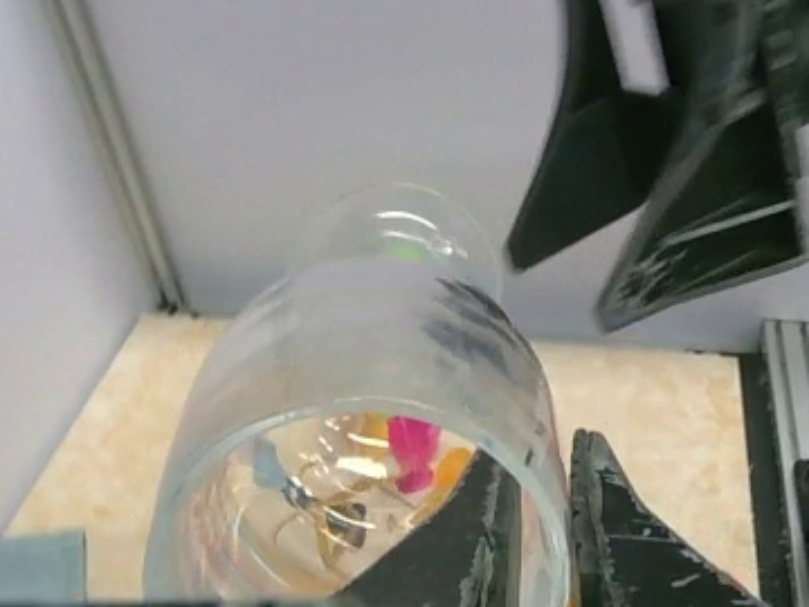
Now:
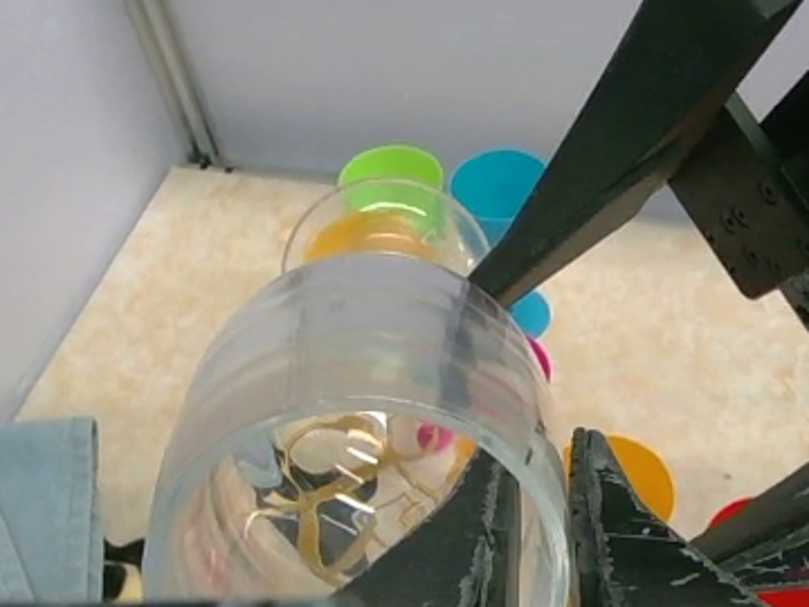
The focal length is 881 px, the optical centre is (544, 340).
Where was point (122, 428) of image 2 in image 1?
[101, 552]
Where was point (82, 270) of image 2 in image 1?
[58, 411]
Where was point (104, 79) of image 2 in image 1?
[84, 238]
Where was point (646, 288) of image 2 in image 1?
[580, 402]
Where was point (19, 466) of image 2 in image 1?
[15, 575]
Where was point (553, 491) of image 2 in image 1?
moved
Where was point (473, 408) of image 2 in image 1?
moved
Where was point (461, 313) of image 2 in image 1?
moved
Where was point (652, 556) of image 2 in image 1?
on the gripper
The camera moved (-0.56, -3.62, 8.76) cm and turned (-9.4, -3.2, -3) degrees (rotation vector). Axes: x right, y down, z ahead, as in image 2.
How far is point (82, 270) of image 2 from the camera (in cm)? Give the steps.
Match in image 1: (58, 411)
Lens distortion: small
Corrected for the turn = (58, 411) rotated by (9.4, 3.2, 3) degrees = (120, 243)
Shift in x = 120 − 82 = 38 px
Pixels from centre = 120 − 544 = -424 px
Depth = (focal length × move right − pixels from centre × move ahead) ÷ shift = (881 × (-0.56) − (-424) × 8.76) ÷ 38 = (-493.36 − (-3714.24)) ÷ 38 = 3220.88 ÷ 38 = 84.8 cm
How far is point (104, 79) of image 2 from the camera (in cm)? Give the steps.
Match in image 1: (84, 238)
Lens distortion: small
Corrected for the turn = (84, 238) rotated by (9.4, 3.2, 3) degrees = (140, 69)
Shift in x = 140 − 104 = 36 px
Pixels from centre = 140 − 544 = -404 px
Depth = (focal length × move right − pixels from centre × move ahead) ÷ shift = (881 × (-0.56) − (-404) × 8.76) ÷ 36 = (-493.36 − (-3539.04)) ÷ 36 = 3045.68 ÷ 36 = 84.6 cm
